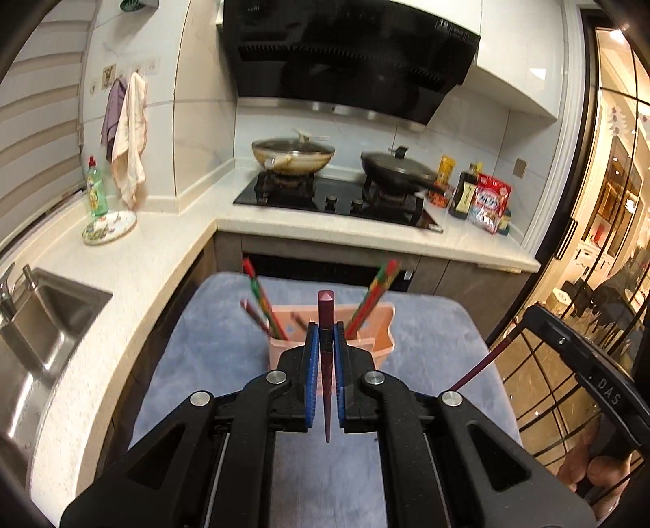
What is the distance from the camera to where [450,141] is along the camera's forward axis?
1082mm

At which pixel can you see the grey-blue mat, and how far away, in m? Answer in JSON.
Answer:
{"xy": [439, 325], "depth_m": 0.545}

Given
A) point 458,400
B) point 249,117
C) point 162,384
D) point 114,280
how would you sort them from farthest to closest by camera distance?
point 249,117
point 114,280
point 162,384
point 458,400

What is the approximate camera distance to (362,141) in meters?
1.10

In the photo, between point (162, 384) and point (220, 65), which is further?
point (220, 65)

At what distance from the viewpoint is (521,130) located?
87.6cm

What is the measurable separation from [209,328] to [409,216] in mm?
780

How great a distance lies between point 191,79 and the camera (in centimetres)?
52.7

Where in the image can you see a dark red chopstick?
[326,366]

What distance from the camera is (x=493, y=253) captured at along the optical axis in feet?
2.63

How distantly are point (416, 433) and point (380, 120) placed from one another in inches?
47.55

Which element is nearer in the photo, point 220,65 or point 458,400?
point 458,400

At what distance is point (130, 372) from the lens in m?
0.31

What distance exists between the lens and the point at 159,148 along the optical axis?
1.842 feet

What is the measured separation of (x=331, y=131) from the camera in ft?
3.54

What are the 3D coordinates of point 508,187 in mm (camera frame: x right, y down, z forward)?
(822, -343, 867)

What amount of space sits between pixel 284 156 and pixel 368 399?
80.3 centimetres

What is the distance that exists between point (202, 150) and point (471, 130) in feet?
4.26

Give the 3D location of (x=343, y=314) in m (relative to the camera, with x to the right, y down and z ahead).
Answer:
(0.025, 0.073, 0.354)

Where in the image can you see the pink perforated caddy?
(378, 337)
